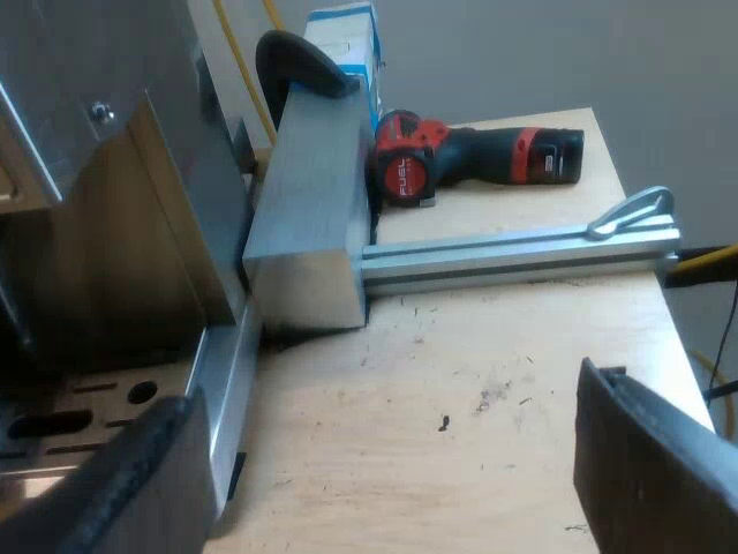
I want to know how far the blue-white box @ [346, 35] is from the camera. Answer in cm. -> About 77.7 centimetres.
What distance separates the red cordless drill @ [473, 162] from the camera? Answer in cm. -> About 65.9 centimetres.
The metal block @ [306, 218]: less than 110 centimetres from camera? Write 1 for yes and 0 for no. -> 1
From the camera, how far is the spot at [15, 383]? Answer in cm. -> About 48.1 centimetres.
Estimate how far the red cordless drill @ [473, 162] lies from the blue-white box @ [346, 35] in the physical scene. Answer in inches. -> About 9.2 inches.
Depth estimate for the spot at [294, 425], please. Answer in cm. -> About 48.3 centimetres.
